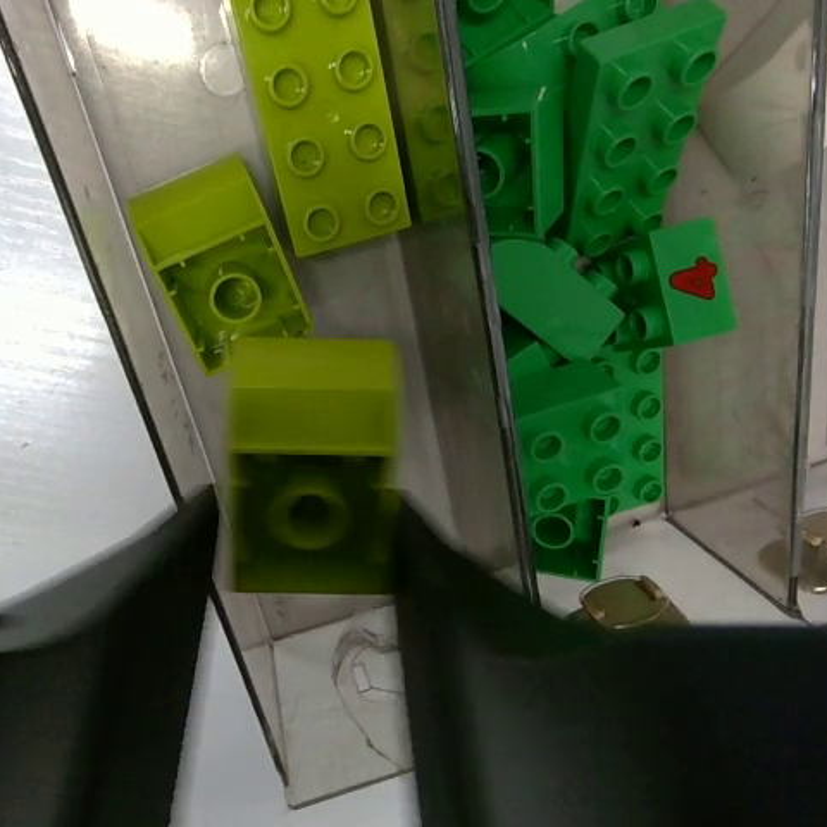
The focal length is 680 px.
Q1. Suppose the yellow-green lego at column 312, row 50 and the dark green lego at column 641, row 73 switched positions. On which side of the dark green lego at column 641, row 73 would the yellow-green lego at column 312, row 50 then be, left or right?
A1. right

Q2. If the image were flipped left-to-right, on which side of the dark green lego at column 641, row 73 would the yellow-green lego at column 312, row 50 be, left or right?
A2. right

